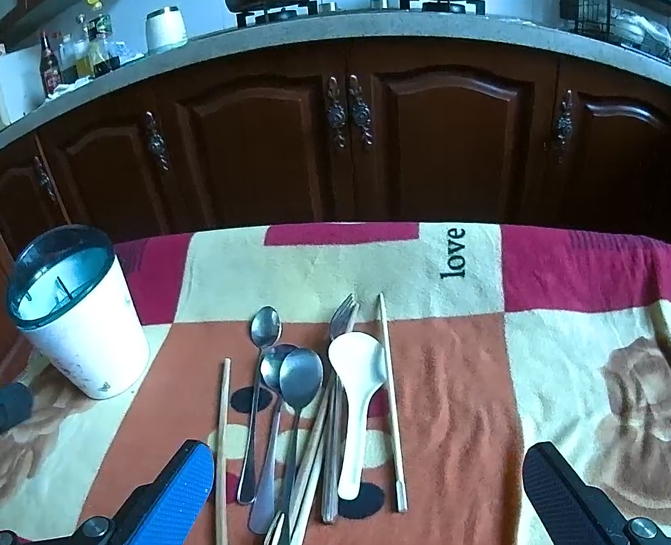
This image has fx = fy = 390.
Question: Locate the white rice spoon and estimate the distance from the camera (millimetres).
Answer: (357, 387), 293 mm

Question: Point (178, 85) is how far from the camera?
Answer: Roughly 686 mm.

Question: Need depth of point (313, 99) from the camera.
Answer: Roughly 694 mm.

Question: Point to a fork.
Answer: (340, 321)

